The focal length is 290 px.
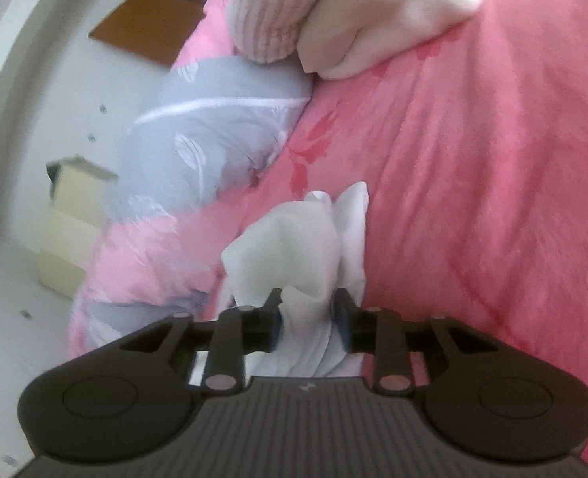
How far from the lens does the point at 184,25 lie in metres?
1.81

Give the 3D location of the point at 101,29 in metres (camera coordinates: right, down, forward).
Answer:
(-1.528, -1.596, 1.469)

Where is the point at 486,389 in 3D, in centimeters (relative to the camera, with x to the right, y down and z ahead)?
(4.0, 3.2, 4.6)

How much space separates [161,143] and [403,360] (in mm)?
379

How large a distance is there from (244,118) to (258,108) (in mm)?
22

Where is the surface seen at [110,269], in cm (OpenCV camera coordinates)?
(-29.7, 5.1, 40.8)

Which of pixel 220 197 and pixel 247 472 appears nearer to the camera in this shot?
pixel 247 472

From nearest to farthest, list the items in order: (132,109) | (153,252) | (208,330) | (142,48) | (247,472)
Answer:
(247,472) → (208,330) → (153,252) → (142,48) → (132,109)

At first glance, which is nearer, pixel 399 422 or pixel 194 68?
pixel 399 422

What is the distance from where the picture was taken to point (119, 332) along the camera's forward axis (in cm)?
43.9

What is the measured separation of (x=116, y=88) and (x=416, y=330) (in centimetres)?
268.6

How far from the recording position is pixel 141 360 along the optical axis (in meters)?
0.06

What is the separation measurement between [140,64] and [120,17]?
49.3cm

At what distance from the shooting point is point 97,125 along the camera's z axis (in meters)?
1.94

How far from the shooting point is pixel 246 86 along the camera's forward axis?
34.3 centimetres

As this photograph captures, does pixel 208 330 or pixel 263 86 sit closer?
pixel 208 330

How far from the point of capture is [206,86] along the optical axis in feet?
1.08

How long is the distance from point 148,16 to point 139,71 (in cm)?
48.9

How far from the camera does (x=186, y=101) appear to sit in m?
0.33

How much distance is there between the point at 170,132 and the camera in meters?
0.34

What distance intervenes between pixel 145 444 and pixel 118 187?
1.404 ft

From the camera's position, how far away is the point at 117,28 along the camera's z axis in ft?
5.02

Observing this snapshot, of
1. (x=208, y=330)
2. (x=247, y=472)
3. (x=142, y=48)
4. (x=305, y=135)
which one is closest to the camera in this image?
(x=247, y=472)
